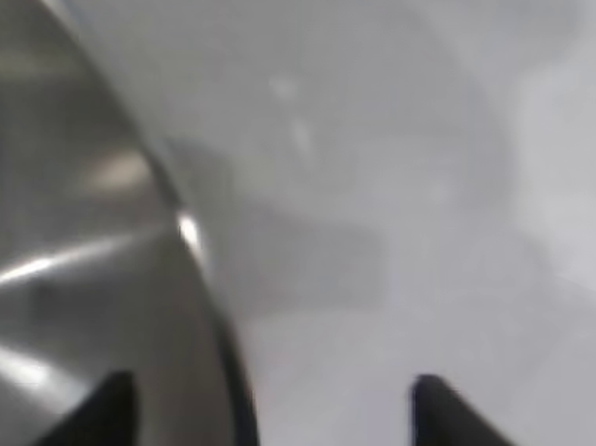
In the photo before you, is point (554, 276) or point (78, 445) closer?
point (78, 445)

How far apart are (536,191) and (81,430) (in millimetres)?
105

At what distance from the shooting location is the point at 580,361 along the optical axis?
0.165 meters

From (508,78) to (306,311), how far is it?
66 mm

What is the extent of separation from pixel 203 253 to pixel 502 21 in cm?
8.0

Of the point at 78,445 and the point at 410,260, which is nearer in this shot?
the point at 78,445

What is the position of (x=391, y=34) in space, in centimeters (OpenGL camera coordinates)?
(1.9, 3.9, -15.8)

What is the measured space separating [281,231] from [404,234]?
2.7 cm

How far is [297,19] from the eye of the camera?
15.9 centimetres

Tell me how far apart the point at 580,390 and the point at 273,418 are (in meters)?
0.068

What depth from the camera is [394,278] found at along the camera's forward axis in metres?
0.165

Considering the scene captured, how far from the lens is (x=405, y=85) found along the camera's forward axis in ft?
0.522

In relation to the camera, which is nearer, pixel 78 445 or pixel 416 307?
pixel 78 445

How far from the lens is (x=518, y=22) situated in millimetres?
156

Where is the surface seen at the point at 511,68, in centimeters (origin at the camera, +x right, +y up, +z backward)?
(4.4, 3.2, -15.7)

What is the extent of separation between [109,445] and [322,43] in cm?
9.5

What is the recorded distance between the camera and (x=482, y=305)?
16.5 cm

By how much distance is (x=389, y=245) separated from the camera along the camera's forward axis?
0.539ft

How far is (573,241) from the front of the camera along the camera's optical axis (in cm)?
16.1

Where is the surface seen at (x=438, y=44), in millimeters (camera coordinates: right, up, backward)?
(29, 37, -157)

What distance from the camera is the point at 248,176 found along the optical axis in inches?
6.48
